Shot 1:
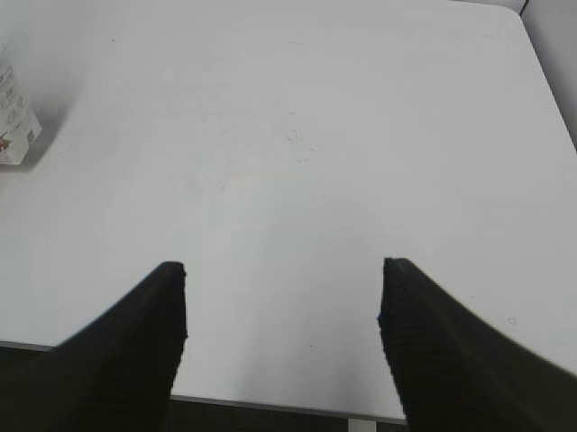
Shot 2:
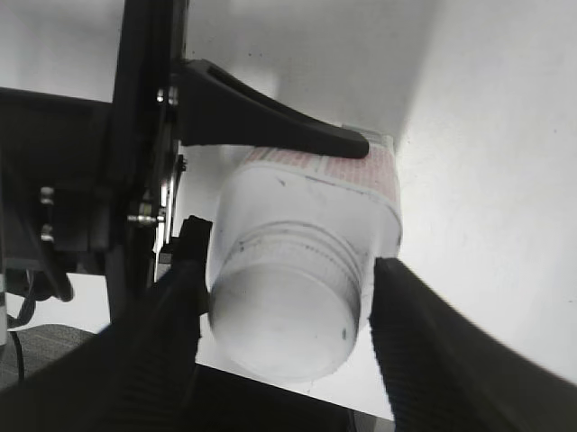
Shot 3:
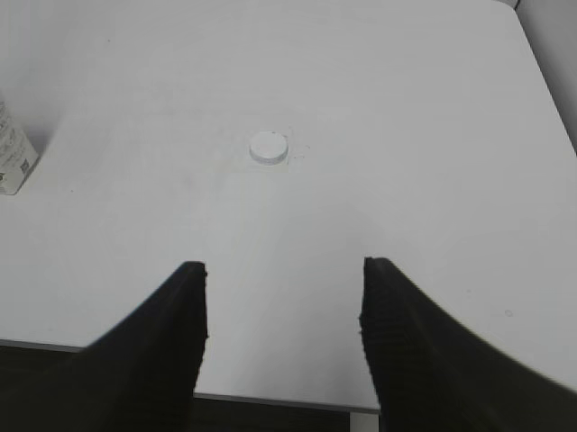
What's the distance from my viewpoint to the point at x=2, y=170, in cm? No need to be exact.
39 centimeters

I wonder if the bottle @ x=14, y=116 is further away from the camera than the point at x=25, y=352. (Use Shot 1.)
yes

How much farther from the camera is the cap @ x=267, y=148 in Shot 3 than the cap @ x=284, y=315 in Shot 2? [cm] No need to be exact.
34 centimeters

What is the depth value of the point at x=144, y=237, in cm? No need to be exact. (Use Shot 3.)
38 centimeters

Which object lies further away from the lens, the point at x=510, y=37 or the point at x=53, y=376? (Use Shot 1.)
the point at x=510, y=37

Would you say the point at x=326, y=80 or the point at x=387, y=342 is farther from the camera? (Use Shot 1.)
the point at x=326, y=80

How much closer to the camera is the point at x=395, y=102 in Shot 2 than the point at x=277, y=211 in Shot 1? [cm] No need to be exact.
20 centimeters

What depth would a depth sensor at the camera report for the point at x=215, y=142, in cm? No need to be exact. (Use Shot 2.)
14 centimeters

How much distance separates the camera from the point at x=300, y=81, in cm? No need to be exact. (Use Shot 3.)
52 centimeters

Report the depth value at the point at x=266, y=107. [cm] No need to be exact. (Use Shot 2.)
15 centimeters

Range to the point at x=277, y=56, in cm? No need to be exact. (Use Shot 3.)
54 centimeters

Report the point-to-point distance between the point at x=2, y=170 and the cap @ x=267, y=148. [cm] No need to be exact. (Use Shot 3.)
24 centimeters

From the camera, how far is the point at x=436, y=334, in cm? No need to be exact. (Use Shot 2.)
8 centimeters

